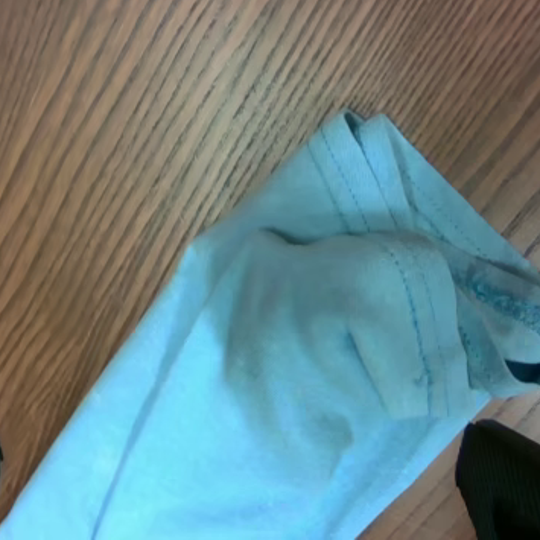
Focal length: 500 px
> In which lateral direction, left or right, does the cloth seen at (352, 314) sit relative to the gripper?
Right.
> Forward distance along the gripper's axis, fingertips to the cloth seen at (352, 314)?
Roughly 0.067 m.
